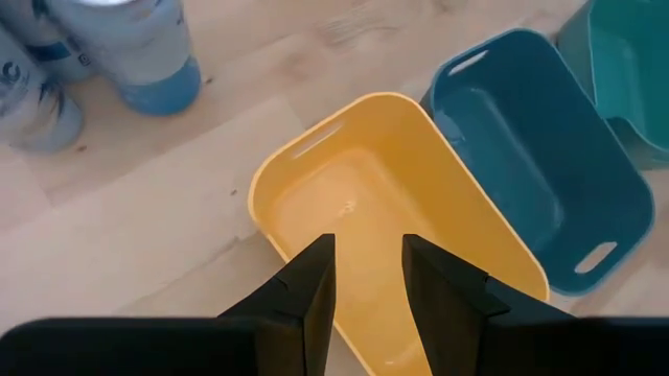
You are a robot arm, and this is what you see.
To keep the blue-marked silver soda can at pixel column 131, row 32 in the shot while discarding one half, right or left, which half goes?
right
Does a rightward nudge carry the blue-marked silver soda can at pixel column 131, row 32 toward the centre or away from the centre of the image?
toward the centre
